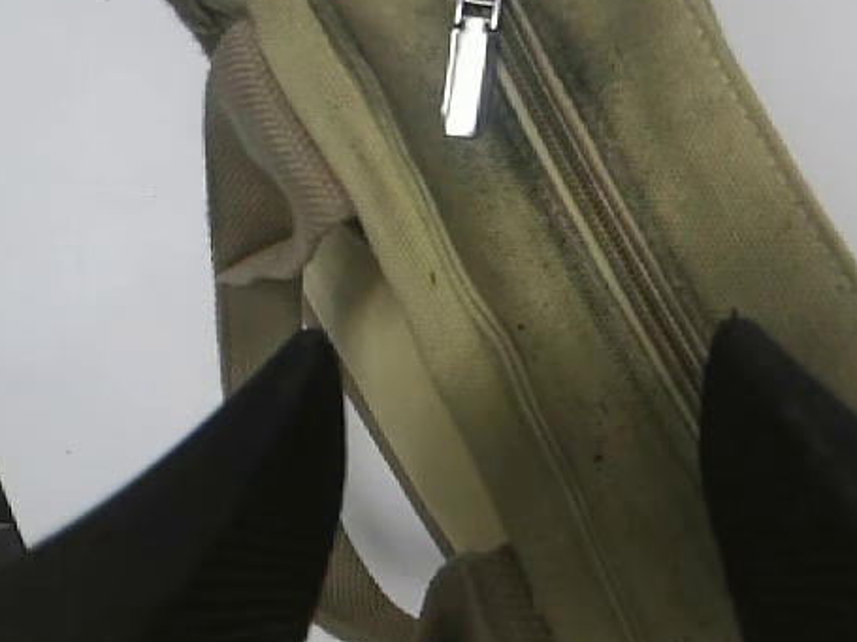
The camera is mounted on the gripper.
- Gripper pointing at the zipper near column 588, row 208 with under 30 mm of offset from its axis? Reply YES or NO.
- YES.
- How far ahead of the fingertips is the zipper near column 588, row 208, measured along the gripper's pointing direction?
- 68 mm.
